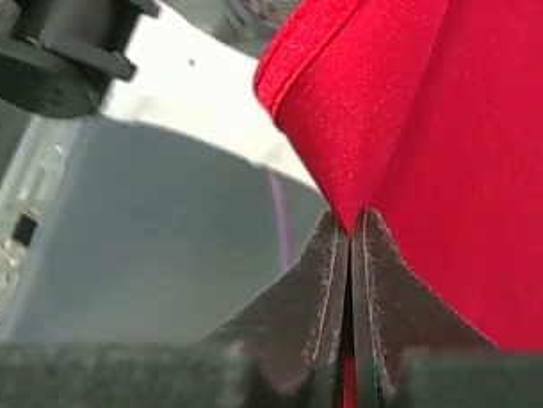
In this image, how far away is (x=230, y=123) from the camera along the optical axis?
17.63 inches

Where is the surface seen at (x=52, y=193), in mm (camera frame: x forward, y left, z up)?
(846, 251, 14)

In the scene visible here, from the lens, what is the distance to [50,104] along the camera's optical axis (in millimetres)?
432

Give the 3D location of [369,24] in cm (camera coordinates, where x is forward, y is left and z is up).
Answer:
(13.0, -1.9, 3.4)

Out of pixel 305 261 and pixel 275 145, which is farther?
pixel 275 145

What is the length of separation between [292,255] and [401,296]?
56.8cm

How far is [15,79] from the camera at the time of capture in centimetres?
41.4

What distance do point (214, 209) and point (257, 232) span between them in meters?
0.061

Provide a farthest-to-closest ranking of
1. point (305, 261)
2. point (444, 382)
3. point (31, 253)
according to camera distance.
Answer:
point (31, 253) > point (305, 261) > point (444, 382)

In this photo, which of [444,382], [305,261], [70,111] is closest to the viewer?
[444,382]

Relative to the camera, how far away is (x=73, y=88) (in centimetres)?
40.9

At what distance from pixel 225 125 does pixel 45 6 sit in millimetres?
125

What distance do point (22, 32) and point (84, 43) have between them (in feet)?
0.107

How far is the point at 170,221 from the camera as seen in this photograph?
0.746 m

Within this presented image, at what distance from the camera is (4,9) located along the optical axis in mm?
392

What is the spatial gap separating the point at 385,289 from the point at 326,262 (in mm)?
15

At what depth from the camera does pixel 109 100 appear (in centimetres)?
43.0

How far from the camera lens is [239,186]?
2.389ft

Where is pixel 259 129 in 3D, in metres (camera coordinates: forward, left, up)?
(0.452, 0.007, 0.048)

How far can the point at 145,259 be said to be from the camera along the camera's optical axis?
0.738 metres

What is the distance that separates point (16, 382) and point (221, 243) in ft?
2.197

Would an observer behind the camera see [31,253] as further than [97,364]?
Yes

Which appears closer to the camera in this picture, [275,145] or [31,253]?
[275,145]
